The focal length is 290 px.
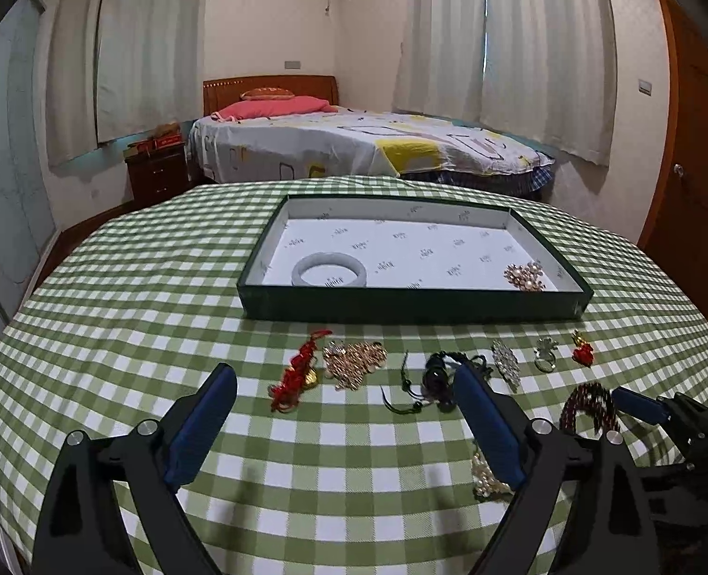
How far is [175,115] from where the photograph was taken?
1668mm

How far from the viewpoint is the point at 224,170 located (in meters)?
1.409

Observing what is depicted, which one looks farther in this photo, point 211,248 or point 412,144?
point 412,144

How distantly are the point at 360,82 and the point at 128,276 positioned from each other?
2.817m

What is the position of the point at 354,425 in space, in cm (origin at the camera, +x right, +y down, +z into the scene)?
(0.1, 8.1, 15.8)

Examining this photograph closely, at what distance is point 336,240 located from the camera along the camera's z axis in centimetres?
33.7

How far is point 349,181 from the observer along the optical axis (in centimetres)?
55.5

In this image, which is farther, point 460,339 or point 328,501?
point 460,339

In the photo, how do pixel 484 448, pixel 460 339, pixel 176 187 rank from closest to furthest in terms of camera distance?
pixel 484 448
pixel 460 339
pixel 176 187

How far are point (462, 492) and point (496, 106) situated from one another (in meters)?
2.025

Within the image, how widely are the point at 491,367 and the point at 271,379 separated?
6.21 inches

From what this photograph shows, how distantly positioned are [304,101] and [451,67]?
116.5cm

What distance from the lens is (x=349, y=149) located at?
0.663m

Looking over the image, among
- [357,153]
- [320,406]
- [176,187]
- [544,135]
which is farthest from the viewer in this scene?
[176,187]

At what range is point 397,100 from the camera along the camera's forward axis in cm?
199.8

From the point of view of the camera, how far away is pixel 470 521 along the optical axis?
0.348 ft

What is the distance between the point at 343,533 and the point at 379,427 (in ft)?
0.222

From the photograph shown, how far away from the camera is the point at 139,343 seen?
0.192 metres

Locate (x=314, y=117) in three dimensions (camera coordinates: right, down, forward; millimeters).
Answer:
(-241, -1078, 1606)

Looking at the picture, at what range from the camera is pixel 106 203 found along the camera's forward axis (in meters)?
1.642

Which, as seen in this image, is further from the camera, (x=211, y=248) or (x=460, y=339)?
(x=211, y=248)

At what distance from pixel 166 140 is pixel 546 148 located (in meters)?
2.521

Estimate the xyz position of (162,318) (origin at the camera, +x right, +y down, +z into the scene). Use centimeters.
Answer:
(-17.0, 2.8, 21.8)
